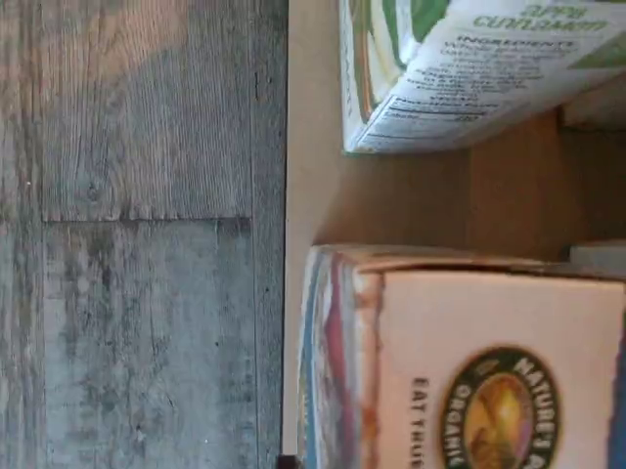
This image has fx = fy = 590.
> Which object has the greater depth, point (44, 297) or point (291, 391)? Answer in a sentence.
Point (44, 297) is deeper.
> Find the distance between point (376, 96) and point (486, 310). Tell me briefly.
Straight line: 107 mm.
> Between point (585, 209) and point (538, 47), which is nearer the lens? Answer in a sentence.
Point (538, 47) is closer.
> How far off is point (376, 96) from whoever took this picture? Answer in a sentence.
It's roughly 190 mm from the lens.
